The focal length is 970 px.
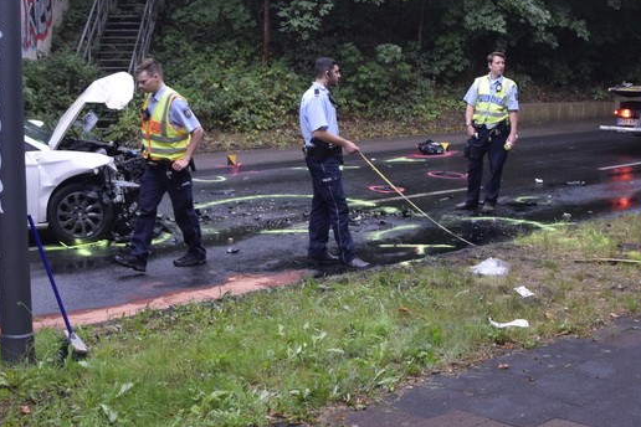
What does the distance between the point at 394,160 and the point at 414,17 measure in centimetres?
932

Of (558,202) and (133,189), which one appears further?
(558,202)

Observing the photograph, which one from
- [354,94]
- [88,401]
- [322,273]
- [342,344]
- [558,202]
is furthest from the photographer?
[354,94]

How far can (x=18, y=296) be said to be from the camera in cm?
543

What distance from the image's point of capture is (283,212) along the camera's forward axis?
39.1 feet

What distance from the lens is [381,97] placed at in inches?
945

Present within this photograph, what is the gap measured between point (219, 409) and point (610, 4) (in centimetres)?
2394

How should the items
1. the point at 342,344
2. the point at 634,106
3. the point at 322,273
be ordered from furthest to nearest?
the point at 634,106 → the point at 322,273 → the point at 342,344

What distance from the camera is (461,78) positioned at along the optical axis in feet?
88.5

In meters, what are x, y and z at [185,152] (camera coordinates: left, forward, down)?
(1.20, 8.69, -0.55)

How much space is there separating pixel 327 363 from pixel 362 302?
146cm

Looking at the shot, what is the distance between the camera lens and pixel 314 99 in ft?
28.5

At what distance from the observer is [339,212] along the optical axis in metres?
8.89

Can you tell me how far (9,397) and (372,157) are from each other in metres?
13.7

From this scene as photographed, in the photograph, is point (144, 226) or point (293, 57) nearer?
point (144, 226)

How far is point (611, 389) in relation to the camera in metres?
5.19

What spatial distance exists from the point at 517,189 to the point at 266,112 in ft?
28.4

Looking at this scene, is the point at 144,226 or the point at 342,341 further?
the point at 144,226

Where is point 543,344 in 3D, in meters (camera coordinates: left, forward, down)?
(-1.40, 6.10, 0.82)

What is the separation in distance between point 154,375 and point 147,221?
145 inches

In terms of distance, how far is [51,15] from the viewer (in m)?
23.6

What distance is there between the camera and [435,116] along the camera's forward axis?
79.2 ft

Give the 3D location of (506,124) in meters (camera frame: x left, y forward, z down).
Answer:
(-2.21, 11.49, -1.06)
